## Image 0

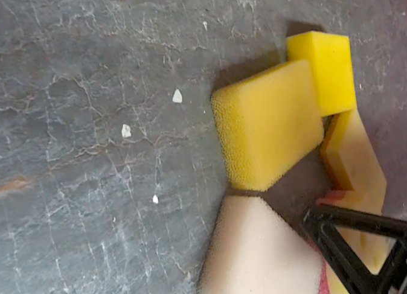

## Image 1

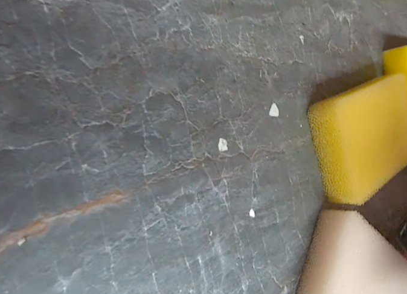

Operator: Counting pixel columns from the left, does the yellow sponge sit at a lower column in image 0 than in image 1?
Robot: Yes.
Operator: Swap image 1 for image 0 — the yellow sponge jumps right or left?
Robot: Left.
